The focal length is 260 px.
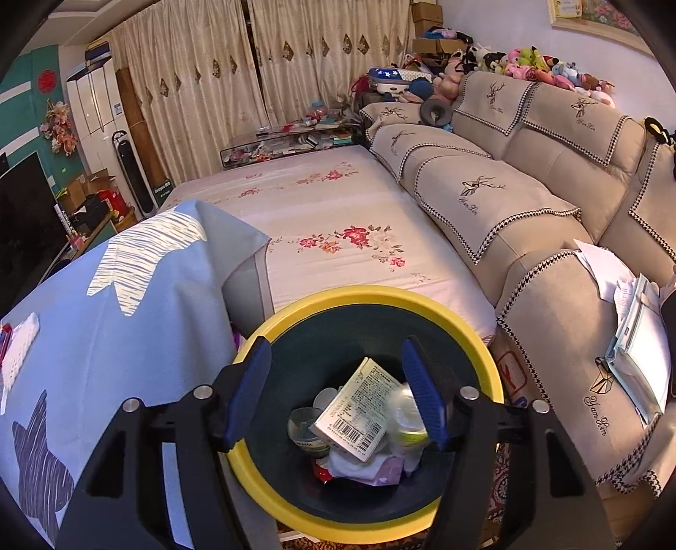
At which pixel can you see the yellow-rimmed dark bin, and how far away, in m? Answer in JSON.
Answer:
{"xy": [372, 296], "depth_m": 0.257}

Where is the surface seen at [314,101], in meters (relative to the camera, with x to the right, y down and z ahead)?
(-0.210, -1.780, 2.201)

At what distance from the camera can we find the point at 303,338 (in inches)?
10.49

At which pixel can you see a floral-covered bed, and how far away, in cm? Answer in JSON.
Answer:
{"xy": [338, 212], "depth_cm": 128.8}

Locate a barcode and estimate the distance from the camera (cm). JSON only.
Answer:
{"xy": [346, 430], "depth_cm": 24.7}

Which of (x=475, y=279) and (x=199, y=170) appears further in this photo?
(x=199, y=170)

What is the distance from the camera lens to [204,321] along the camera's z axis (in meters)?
0.219

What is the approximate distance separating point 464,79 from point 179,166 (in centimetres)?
275.6

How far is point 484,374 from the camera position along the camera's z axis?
182 mm

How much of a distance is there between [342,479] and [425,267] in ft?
2.688

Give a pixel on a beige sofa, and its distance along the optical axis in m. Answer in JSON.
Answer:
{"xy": [528, 212], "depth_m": 0.662}

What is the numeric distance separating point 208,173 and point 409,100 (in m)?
2.033

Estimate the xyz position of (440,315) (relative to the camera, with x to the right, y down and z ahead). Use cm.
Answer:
(9.8, 3.6, 22.9)

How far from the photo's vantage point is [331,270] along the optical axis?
980 mm

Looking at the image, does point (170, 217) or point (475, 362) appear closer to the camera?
point (475, 362)

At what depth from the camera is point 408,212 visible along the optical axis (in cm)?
123.5

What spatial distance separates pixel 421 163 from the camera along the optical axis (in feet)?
3.633

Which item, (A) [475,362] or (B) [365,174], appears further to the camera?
(B) [365,174]

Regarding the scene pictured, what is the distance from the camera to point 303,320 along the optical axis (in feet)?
0.841

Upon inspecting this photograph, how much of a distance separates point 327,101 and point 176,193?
1.707m

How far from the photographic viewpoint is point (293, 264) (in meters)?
1.031
